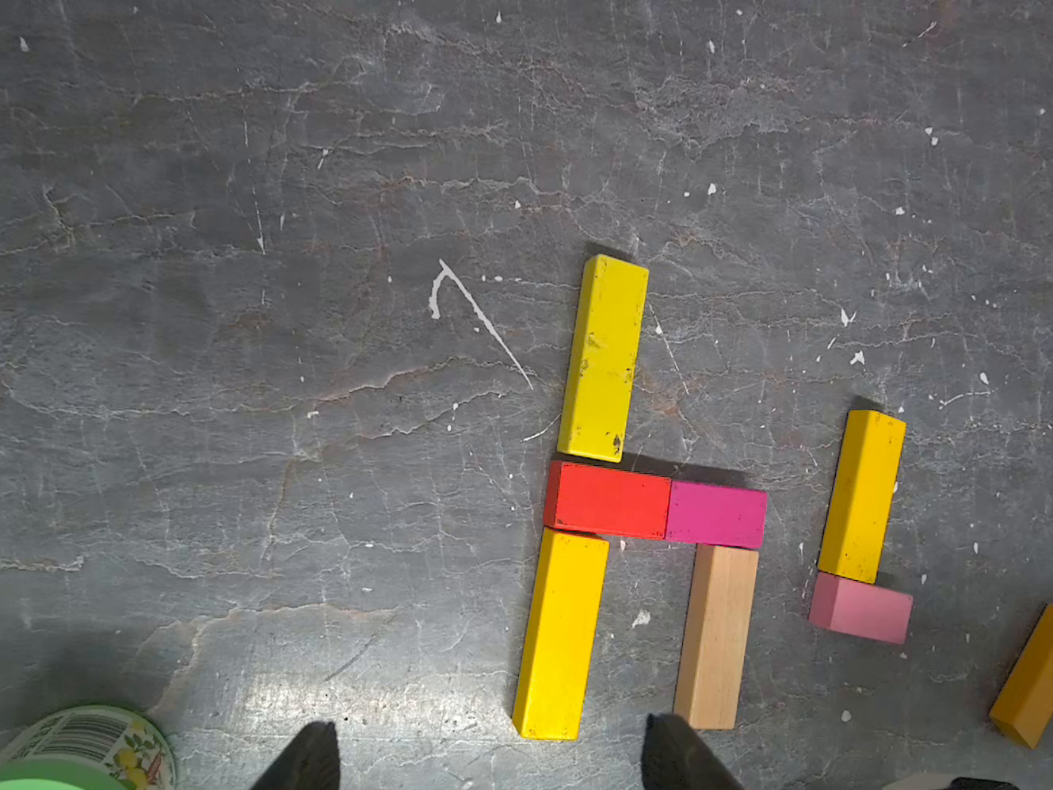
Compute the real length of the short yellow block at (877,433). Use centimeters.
about 9.0 centimeters
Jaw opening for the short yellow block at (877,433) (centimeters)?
about 3.4 centimeters
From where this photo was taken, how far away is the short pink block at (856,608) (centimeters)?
about 30.0 centimeters
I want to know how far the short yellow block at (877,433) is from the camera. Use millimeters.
about 302 millimeters
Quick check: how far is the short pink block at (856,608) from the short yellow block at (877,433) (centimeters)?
about 9.4 centimeters
